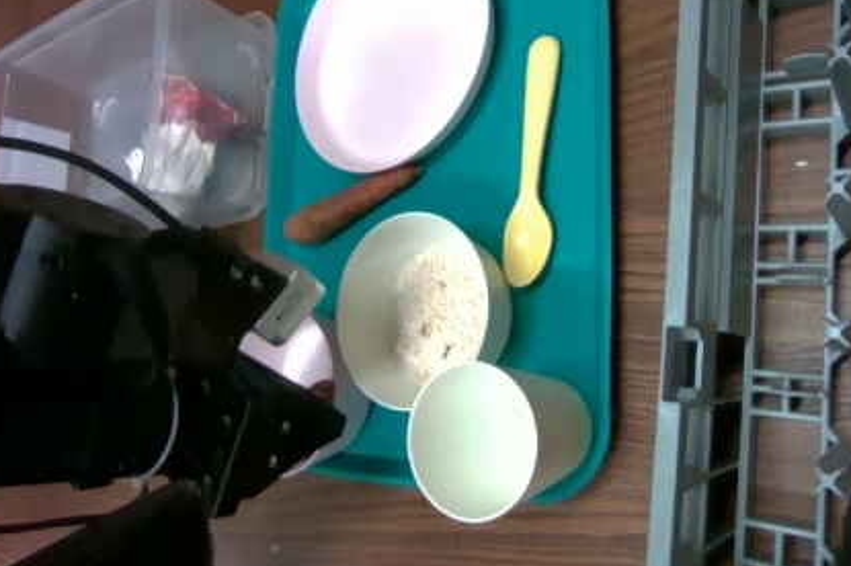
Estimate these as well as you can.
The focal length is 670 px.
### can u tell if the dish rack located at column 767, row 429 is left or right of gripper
right

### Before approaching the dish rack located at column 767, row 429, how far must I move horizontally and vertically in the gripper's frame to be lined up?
right: 11.9 centimeters; down: 13.3 centimeters

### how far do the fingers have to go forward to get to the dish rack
19.5 centimeters

